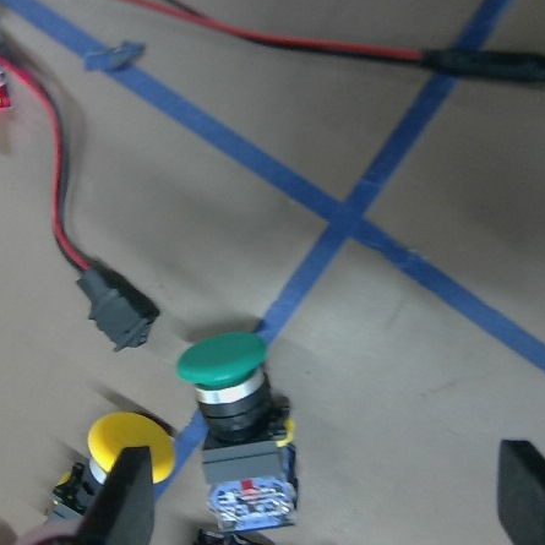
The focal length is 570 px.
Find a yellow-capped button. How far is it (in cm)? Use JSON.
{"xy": [116, 431], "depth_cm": 24.7}
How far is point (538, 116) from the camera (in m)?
0.225
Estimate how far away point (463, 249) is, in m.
0.237
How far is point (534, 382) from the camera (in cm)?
24.4
